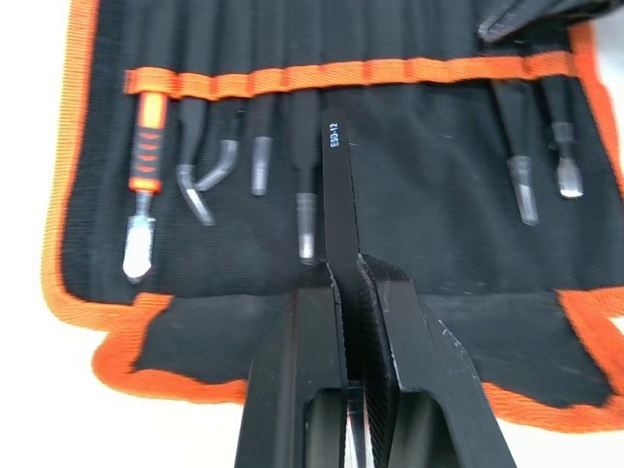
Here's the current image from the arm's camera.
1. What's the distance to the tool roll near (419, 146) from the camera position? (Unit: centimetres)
about 15 cm
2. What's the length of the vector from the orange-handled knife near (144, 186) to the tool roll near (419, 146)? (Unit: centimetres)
about 11 cm
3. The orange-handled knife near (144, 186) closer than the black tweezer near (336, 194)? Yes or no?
no
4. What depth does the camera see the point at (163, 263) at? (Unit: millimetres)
about 140 mm
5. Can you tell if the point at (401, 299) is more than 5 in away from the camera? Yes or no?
no
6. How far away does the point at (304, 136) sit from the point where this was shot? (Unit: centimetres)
about 15 cm
